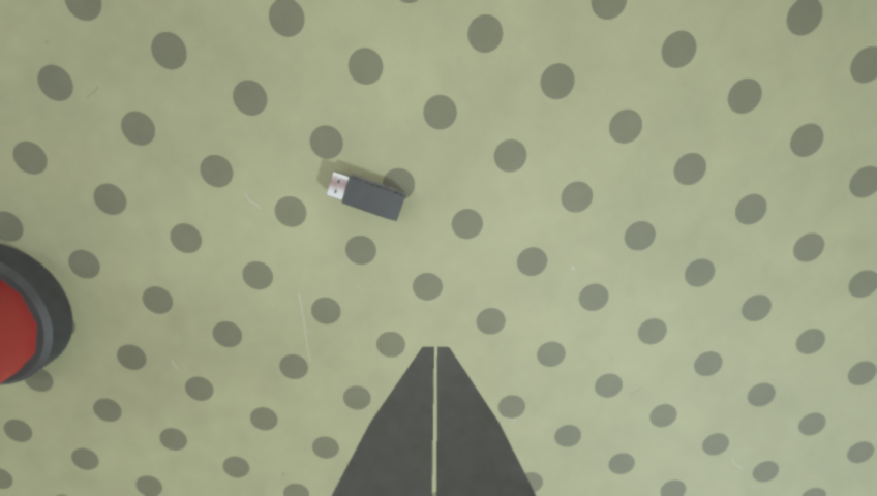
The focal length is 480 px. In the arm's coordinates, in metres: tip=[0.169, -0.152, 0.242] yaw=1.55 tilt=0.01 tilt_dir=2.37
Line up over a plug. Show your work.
Plug: pixel (366, 195)
Going straight down, the gripper lands at: (435, 225)
Offset right in the image ≈ -0.039 m
Offset up in the image ≈ 0.020 m
Image right, in the arm's axes = (cos(yaw), sin(yaw)) = (cos(1.55), sin(1.55)) = (0.021, 1.000)
Image up, in the arm's axes = (-sin(yaw), cos(yaw)) = (-1.000, 0.021)
Move = offset right · image right + offset up · image up = -0.039 · (0.021, 1.000) + 0.020 · (-1.000, 0.021) = (-0.021, -0.039) m
Target = tip + move = (0.169, -0.152) + (-0.021, -0.039) = (0.148, -0.191) m
Length of the move = √((-0.021)² + (-0.039)²) = 0.044 m
Lined up to begin with (within 0.02 m)? 0.044 ≥ 0.02, so no
